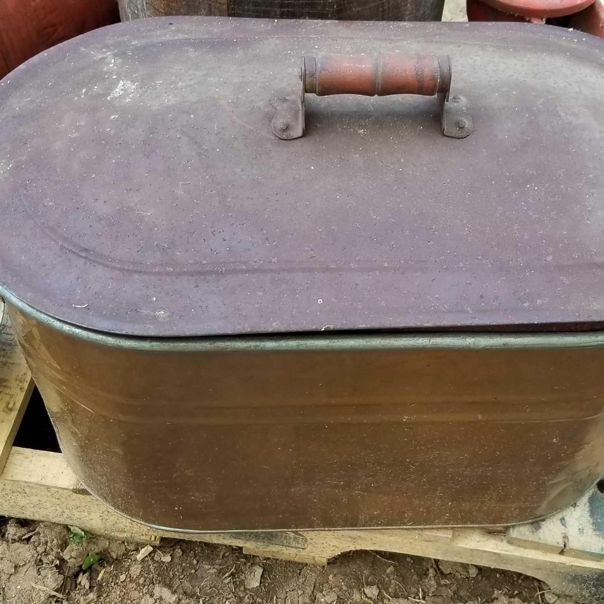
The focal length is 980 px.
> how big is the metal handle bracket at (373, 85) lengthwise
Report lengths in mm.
Estimated 134 millimetres.
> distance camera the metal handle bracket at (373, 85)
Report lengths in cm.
Close to 68.6 centimetres.
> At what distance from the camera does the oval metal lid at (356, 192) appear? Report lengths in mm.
The depth is 702 millimetres.
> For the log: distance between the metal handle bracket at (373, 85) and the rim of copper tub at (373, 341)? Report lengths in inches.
It's about 7.1 inches.
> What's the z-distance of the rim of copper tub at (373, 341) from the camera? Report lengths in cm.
Roughly 67.2 centimetres from the viewpoint.
